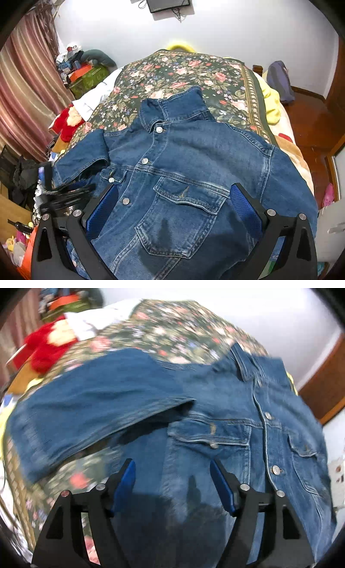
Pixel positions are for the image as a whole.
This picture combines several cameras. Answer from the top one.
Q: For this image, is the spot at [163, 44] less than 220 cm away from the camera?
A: Yes
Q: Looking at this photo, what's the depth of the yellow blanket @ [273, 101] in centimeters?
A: Around 33.2 cm
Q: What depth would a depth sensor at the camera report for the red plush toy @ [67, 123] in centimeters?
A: Around 54.1 cm
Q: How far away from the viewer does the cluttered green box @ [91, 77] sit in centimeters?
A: Around 120.8 cm
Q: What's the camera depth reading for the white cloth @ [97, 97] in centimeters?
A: Around 63.0 cm
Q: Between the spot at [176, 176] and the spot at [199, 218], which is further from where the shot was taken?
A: The spot at [176, 176]
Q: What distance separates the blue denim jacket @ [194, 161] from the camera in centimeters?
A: Around 26.0 cm
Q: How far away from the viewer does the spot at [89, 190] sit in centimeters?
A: Around 27.6 cm
